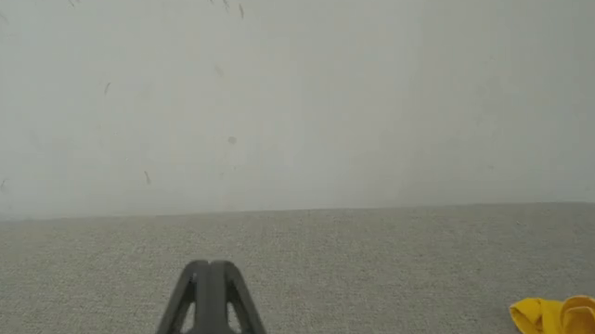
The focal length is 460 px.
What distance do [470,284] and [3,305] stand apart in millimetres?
361

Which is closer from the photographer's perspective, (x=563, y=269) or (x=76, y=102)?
(x=563, y=269)

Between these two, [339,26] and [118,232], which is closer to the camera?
[118,232]

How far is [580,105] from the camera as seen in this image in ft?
1.890

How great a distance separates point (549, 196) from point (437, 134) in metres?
0.163

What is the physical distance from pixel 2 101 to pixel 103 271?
0.354 metres

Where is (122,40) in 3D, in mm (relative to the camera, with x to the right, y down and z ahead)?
(-211, -154, 541)

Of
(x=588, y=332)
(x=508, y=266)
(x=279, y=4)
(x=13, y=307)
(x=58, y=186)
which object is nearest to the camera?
(x=588, y=332)

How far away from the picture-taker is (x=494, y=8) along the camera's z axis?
53.6cm

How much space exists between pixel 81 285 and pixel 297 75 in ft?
1.124

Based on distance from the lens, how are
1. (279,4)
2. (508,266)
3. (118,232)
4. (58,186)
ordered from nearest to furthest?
(508,266) → (118,232) → (279,4) → (58,186)

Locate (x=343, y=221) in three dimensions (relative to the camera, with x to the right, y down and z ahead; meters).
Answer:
(0.044, 0.053, 0.457)

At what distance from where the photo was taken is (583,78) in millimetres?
564

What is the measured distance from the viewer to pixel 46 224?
1.528 ft

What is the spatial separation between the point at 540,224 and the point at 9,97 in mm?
632

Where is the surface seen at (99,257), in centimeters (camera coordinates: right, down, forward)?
(-18.1, 8.3, 39.3)

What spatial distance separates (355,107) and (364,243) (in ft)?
0.695

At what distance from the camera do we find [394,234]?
431mm

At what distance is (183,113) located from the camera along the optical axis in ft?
1.899

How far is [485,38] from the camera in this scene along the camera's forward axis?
54.8cm

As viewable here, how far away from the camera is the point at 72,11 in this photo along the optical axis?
1.730 feet

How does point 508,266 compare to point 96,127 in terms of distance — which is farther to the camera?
point 96,127

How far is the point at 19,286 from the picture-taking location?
349mm
